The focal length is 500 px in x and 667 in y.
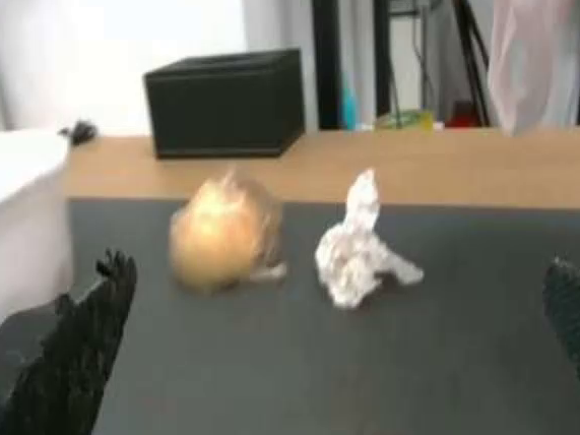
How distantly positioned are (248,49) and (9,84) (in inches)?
20.55

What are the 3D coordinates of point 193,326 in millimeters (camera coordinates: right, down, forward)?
(-72, 61, 365)

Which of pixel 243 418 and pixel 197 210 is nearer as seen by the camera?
pixel 243 418

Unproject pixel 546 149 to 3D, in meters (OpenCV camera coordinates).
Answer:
(0.305, -0.059, 0.587)

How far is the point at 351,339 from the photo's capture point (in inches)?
13.02

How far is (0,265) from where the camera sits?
33.6 cm

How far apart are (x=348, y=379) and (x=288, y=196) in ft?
0.91

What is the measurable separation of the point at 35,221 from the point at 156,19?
555mm

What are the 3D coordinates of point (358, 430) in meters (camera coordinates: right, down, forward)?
(0.037, 0.088, 0.264)

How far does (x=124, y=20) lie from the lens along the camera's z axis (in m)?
0.88

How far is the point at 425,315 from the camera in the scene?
0.34 meters

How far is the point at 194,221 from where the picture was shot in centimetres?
39.7

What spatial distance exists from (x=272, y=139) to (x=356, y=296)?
361 millimetres

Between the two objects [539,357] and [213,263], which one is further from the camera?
[213,263]

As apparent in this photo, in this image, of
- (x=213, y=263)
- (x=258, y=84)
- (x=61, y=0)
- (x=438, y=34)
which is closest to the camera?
(x=213, y=263)

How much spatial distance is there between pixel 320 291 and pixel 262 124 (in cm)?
33.6

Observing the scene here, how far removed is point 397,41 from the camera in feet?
5.72

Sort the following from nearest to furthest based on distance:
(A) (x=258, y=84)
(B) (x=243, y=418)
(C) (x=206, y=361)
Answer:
1. (B) (x=243, y=418)
2. (C) (x=206, y=361)
3. (A) (x=258, y=84)

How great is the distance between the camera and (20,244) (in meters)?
0.35

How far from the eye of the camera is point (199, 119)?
71.5 cm

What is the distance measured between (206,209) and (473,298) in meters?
0.21

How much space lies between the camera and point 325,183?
1.909 ft

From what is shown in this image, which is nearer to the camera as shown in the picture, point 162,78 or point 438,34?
point 162,78
